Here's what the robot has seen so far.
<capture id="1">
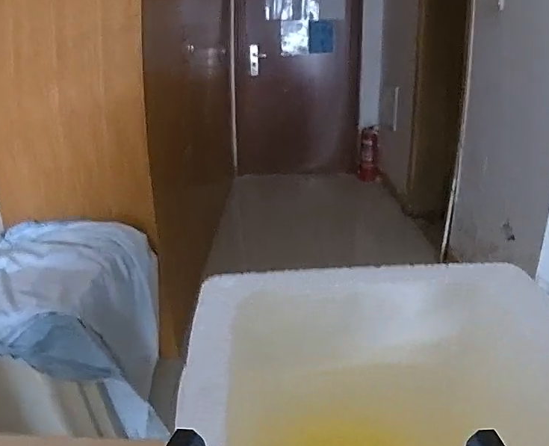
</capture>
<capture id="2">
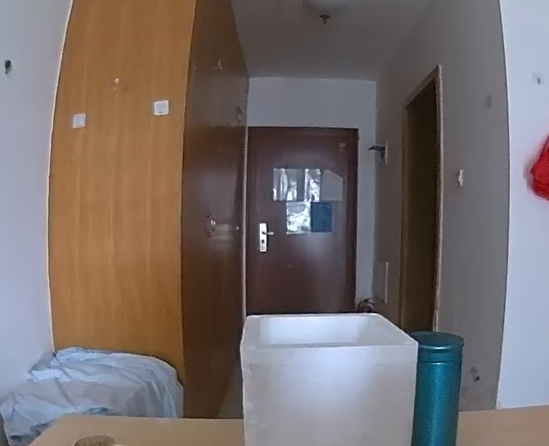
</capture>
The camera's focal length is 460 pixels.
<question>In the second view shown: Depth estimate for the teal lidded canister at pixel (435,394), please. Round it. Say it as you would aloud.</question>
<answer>Forty-nine centimetres.</answer>
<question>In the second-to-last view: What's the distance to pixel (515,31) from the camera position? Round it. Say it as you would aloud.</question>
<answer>One hundred fifty centimetres.</answer>
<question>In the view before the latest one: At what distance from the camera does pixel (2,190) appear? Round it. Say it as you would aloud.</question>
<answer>One hundred forty-two centimetres.</answer>
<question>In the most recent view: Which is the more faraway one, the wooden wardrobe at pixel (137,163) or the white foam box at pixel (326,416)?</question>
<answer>The wooden wardrobe.</answer>
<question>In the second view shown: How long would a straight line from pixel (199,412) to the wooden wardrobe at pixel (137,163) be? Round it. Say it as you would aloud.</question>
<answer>One hundred sixteen centimetres.</answer>
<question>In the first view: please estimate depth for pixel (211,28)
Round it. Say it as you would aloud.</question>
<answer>Two hundred fifty-nine centimetres.</answer>
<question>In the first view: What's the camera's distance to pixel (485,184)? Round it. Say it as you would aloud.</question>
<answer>One hundred eighty-three centimetres.</answer>
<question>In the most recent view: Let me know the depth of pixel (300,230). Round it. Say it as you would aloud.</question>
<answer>Four hundred thirty-five centimetres.</answer>
